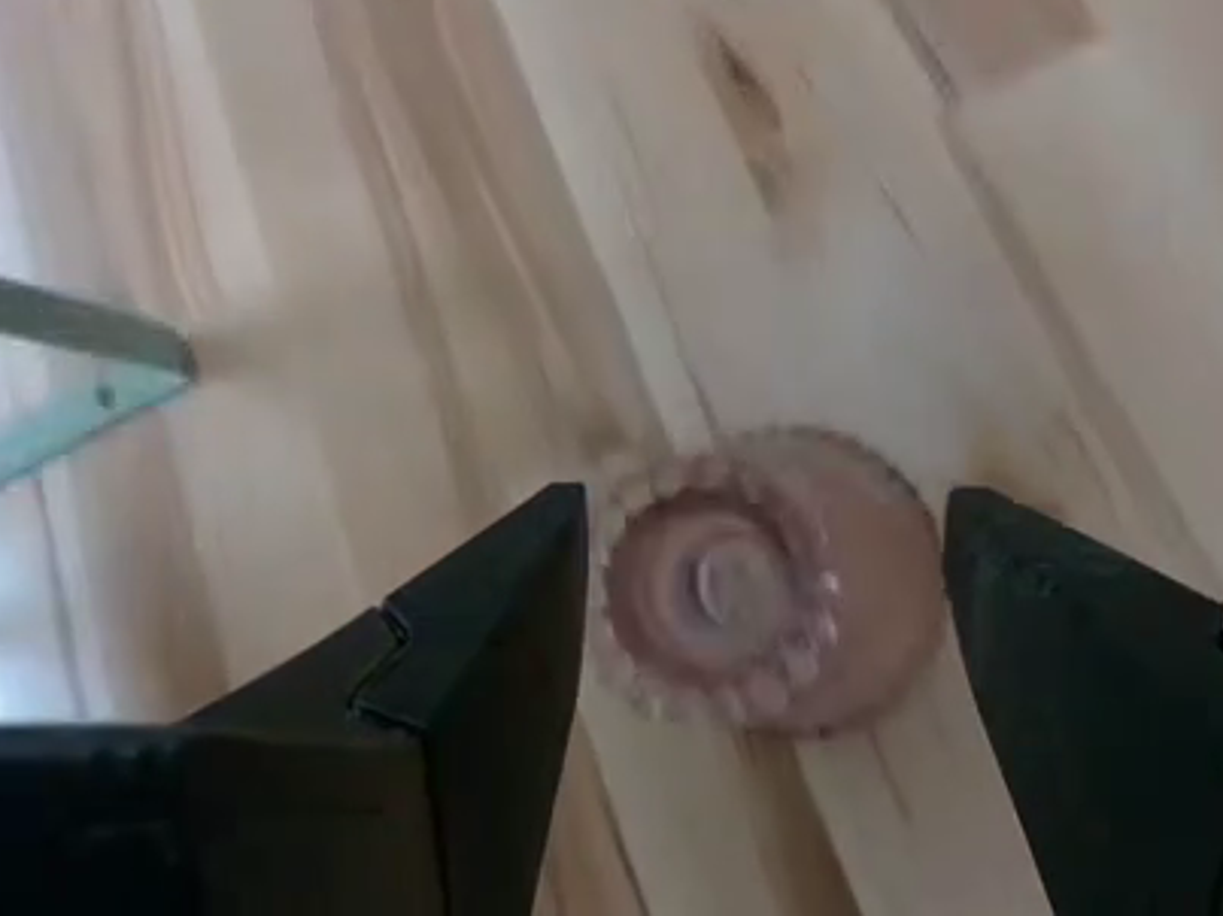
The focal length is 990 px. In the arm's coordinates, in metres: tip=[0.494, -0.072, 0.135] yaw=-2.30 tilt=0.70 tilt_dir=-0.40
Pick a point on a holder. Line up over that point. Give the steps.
Holder: pixel (751, 589)
Where the gripper would land: (813, 579)
Error right in the image ≈ -0.009 m
Error up in the image ≈ -0.001 m
Image right, in the arm's axes = (cos(yaw), sin(yaw)) = (cos(-2.30), sin(-2.30)) = (-0.666, -0.746)
Image up, in the arm's axes = (-sin(yaw), cos(yaw)) = (0.746, -0.666)
Move = error right * image right + error up * image up = -0.009 * (-0.666, -0.746) + (-0.001) * (0.746, -0.666) = (0.005, 0.007) m
Target = tip + move = (0.494, -0.072) + (0.005, 0.007) = (0.499, -0.065) m
Distance to move = sqrt(0.005^2 + 0.007^2) = 0.009 m
Lined up already (within 0.02 m)? 0.009 < 0.02, so yes
